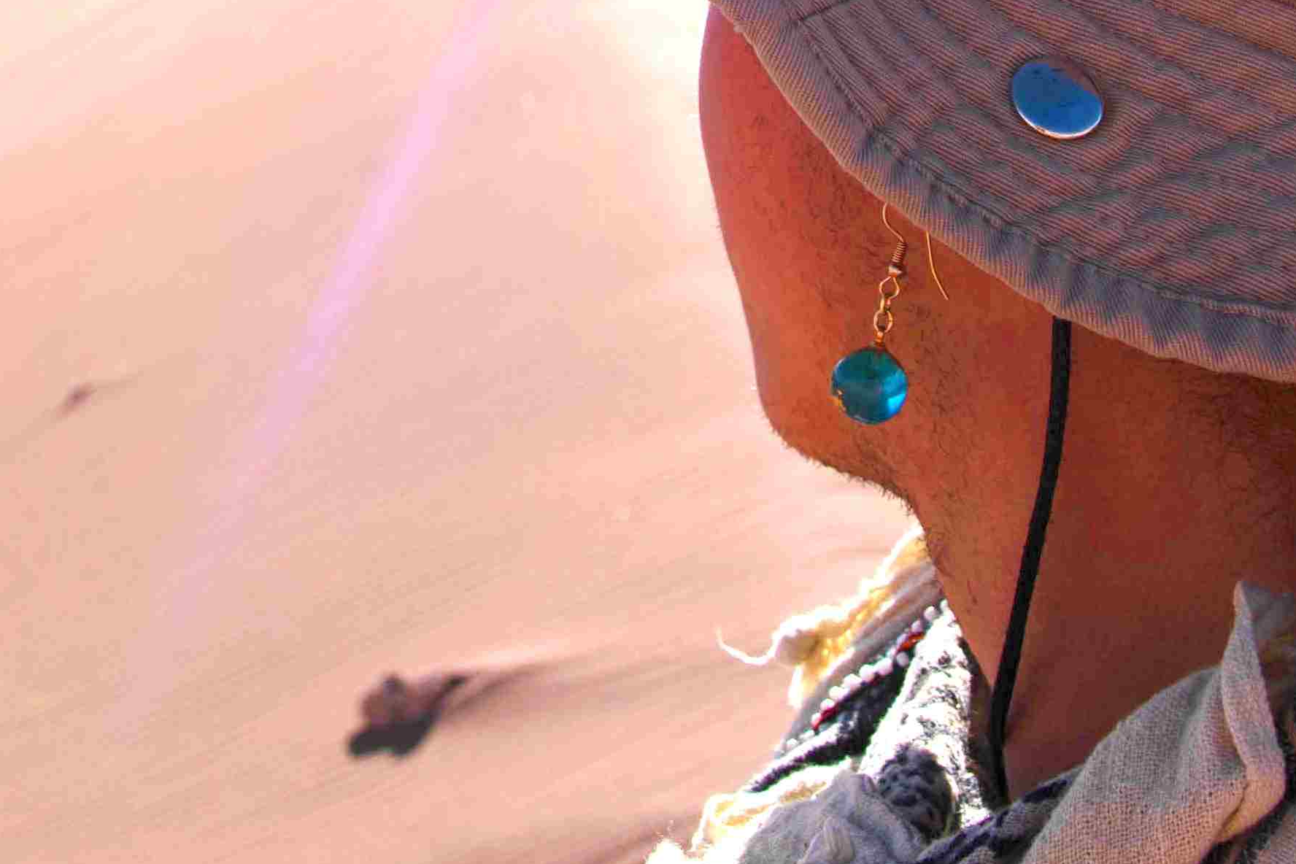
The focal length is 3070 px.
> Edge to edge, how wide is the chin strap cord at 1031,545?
It measures about 4mm.
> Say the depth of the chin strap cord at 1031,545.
That's 675mm.
